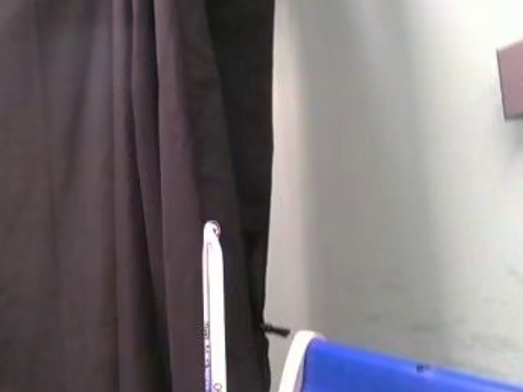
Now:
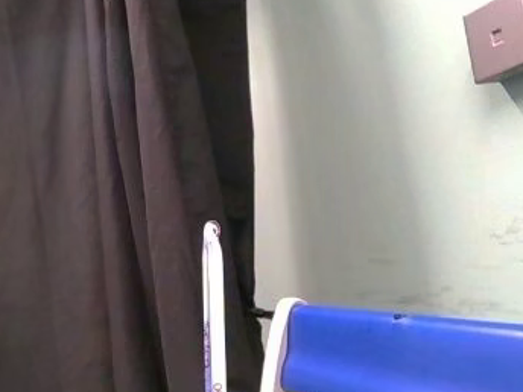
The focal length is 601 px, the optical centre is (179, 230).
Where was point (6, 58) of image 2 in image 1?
[31, 58]
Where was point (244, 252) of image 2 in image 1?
[256, 267]
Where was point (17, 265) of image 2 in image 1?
[29, 265]
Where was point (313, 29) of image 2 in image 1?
[341, 48]
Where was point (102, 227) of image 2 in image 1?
[117, 234]
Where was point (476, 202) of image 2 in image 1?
[497, 237]
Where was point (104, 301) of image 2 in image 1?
[114, 307]
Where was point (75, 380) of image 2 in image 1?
[80, 384]
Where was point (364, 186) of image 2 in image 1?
[382, 209]
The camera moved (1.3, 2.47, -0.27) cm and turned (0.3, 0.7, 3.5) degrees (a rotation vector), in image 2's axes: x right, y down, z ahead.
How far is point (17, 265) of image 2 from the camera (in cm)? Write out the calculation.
Same point in image 1: (29, 265)
Lens distortion: small
With the camera's turn undone = (29, 265) rotated by (-0.3, -0.7, -3.5) degrees = (24, 278)
Shift in y = 278 − 265 = 13 px
Pixels from centre = 278 − 230 = 48 px
Depth = (focal length × move down − pixels from centre × move ahead) ÷ shift = (601 × 2.47 − 48 × (-0.27)) ÷ 13 = (1484.47 − (-12.96)) ÷ 13 = 1497.43 ÷ 13 = 115.2 cm
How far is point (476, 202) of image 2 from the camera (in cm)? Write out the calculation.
Same point in image 1: (497, 237)
Lens distortion: small
With the camera's turn undone = (497, 237) rotated by (-0.3, -0.7, -3.5) degrees = (488, 221)
Shift in y = 221 − 202 = 19 px
Pixels from centre = 221 − 230 = -9 px
Depth = (focal length × move down − pixels from centre × move ahead) ÷ shift = (601 × 2.47 − (-9) × (-0.27)) ÷ 19 = (1484.47 − 2.43) ÷ 19 = 1482.04 ÷ 19 = 78.0 cm
